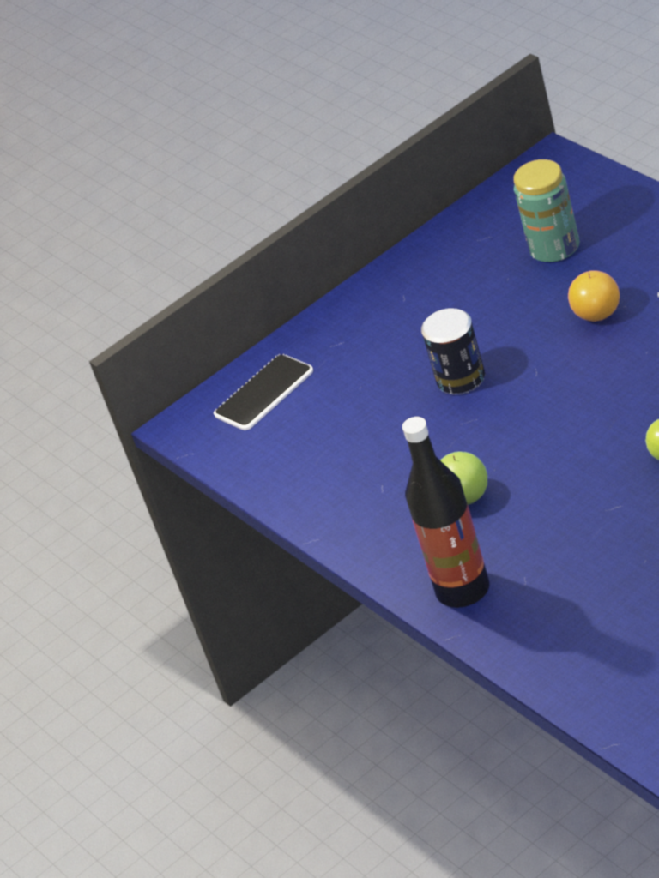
What's the depth to the phone near [262, 392], in m?
From the viewpoint of this photo, the phone near [262, 392] is 3.98 m away.

Distance of the jar near [546, 211] from the lens, in m?
The camera is separated from the jar near [546, 211] by 3.99 m.

camera to the can near [453, 351] distance pls
Give it in m.
The estimated depth of the can near [453, 351] from the camera is 3.82 m.

Guess how far the spot at [49, 180] is from the lens. Give it in m.
As far as I can tell, the spot at [49, 180] is 5.72 m from the camera.

2 m — is the spot at [658, 439] closer than that to the camera?
No

What's the range from the camera to the bottle near [443, 523], in m?
The bottle near [443, 523] lies at roughly 3.45 m from the camera.

